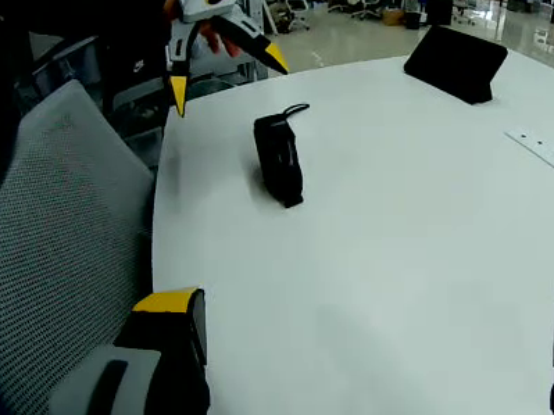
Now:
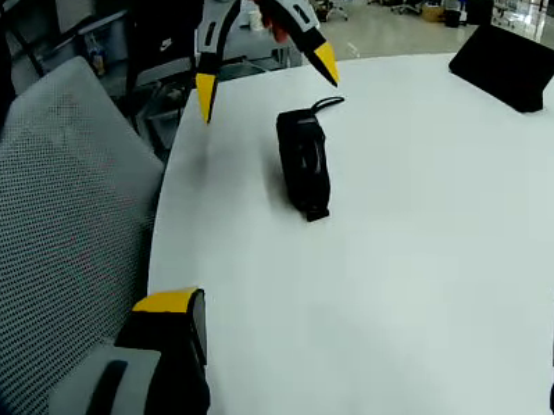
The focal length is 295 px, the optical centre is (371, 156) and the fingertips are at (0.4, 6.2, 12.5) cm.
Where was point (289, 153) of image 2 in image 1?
[266, 150]
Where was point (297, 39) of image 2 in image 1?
[251, 49]
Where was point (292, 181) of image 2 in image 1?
[270, 175]
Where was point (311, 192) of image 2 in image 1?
[287, 186]
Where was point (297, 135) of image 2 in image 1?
[272, 135]
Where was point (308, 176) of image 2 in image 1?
[284, 168]
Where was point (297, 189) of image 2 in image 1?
[276, 182]
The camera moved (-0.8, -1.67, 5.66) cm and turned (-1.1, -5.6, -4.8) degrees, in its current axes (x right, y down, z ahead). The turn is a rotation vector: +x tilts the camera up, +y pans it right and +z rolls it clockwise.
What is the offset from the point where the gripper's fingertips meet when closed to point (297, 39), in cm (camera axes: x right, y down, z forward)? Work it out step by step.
Same point in image 1: (251, 49)
Lens distortion: too large to triangulate
Depth ≈ 29.3 cm
Right of the camera ≈ -7.9 cm
Down from the camera ≈ -12.5 cm
Offset = (right, down, depth) − fingertips = (-7.9, -12.5, 29.3) − (0.4, 6.2, 12.5) = (-8.3, -18.7, 16.8) cm
Would the fingertips close on that exact spot? no
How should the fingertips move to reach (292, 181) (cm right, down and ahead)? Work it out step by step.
Same point in image 1: (270, 175)
Lens distortion: small
Corrected for the turn = (270, 175) rotated by (1.1, 5.6, 4.8) degrees = (300, 162)
Disparity in y = 162 − 181 = -19 px
Pixels from centre = 162 − 156 = 6 px
Depth = (focal length × move down − pixels from centre × move ahead) / disparity = (295 × (-1.67) − 6 × 5.66) / (-19) = (-492.65 − 33.96) / (-19) = -526.61 / (-19) = 27.7 cm
Right of the camera ≈ -7.6 cm
Down from the camera ≈ 2.4 cm
Offset = (right, down, depth) − fingertips = (-7.6, 2.4, 27.7) − (0.4, 6.2, 12.5) = (-8.0, -3.8, 15.2) cm
Would the fingertips close on that exact spot? no
